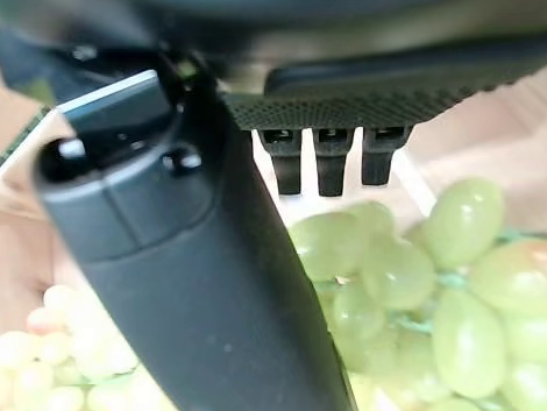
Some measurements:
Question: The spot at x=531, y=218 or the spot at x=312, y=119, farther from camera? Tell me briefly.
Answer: The spot at x=531, y=218 is the more distant one.

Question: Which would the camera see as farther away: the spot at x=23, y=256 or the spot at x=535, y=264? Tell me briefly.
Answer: The spot at x=23, y=256 is further away.

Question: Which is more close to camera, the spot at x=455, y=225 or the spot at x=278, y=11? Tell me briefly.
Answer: The spot at x=278, y=11 is the nearer one.

